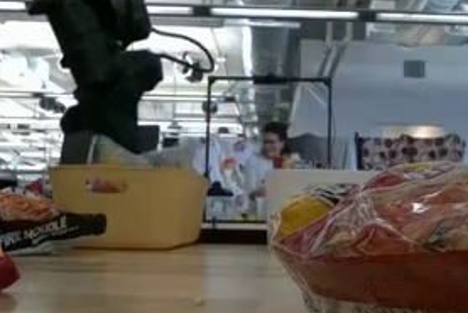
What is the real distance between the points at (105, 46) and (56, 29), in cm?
5.8
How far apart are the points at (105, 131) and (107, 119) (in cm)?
2.8
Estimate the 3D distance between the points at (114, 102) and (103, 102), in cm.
1.8
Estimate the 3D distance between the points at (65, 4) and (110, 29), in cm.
6.8
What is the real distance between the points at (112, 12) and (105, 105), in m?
0.140
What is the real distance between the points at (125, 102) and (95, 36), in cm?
8.6
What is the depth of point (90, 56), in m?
0.649
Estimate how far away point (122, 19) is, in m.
0.709
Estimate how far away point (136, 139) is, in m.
0.664
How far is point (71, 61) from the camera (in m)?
0.652
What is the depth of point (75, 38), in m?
0.649
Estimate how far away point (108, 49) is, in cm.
66.9
